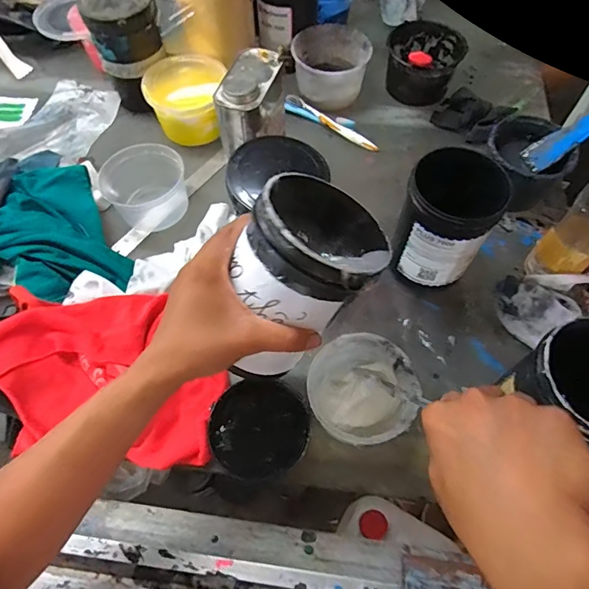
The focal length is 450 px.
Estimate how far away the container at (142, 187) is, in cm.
62.7
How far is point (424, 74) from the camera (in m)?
0.735
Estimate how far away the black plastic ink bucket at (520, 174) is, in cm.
64.8
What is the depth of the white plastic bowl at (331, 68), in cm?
74.3
